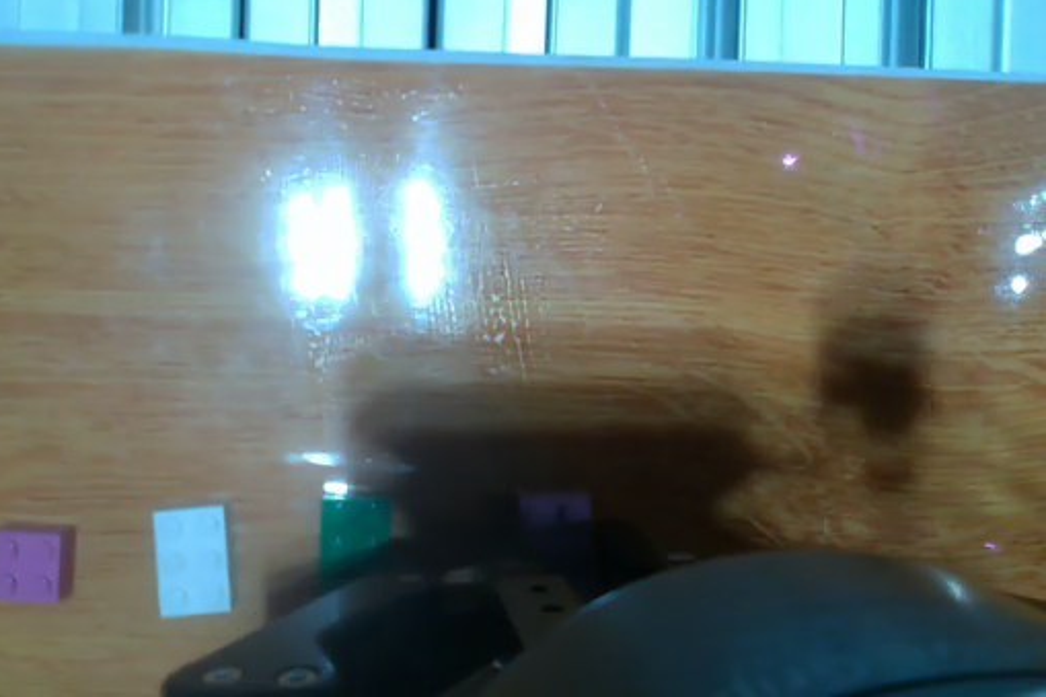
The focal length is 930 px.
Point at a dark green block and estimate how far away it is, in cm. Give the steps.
Position in the image: (354, 529)
Opposite edges: (321, 525), (391, 525)
Span in the image = 391 - 321 = 70 px
True span ≈ 1.6 cm
Depth = focal length × true span / span in the image = 930 × 1.6 / 70 = 21.3 cm
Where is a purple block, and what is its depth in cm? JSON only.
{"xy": [555, 510], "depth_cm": 21.7}
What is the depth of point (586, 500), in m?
0.22
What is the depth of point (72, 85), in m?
0.22
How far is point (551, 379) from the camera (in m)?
0.22
